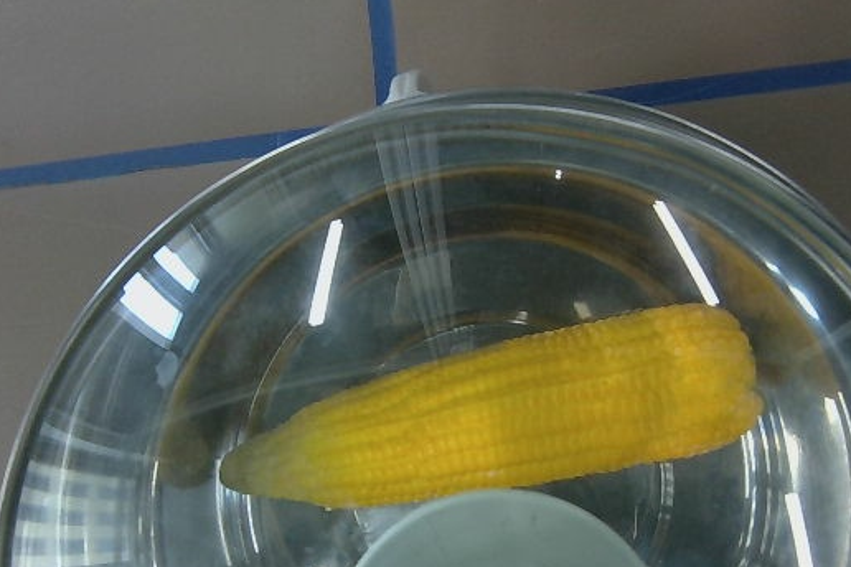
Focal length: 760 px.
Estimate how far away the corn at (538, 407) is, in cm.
24.8
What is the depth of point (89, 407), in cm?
21.2
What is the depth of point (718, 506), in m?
0.273
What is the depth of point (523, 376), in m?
0.239
